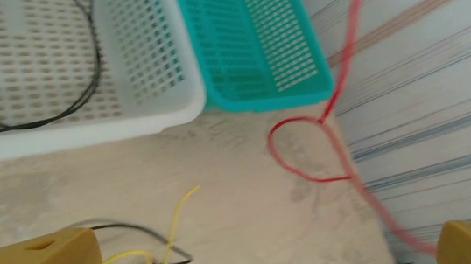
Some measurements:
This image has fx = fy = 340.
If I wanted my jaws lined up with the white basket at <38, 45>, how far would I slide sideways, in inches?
Close to 9.5 inches to the left.
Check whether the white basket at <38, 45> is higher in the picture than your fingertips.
Yes.
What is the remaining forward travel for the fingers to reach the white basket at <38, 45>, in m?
0.287 metres ahead.
